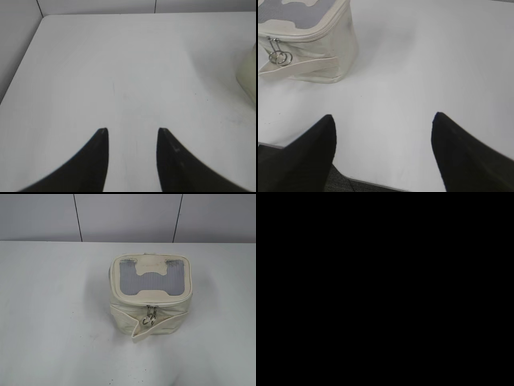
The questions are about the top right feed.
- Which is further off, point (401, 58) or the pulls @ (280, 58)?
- Point (401, 58) is farther.
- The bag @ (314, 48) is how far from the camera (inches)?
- 13.1 in or so.
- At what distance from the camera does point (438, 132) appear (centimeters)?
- I'd say 11.0 cm.
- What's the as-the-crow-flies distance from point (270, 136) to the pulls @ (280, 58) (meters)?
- It comes to 0.139 m.
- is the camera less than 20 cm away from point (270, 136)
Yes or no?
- No.
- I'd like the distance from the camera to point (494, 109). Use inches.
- The depth is 14.5 in.
